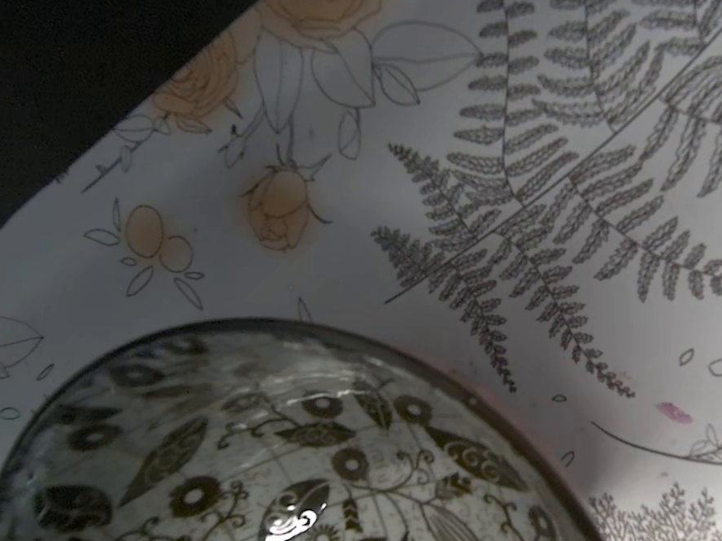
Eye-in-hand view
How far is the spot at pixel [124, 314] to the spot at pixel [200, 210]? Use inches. Roughly 1.4 inches.
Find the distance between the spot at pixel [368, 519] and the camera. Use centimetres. About 13.7 centimetres.
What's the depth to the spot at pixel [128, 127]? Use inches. Its depth is about 6.5 inches.
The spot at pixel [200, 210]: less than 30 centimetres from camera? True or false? true
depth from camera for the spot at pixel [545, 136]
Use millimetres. It's about 118 millimetres away.
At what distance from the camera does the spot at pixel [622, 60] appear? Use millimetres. It's about 109 millimetres away.
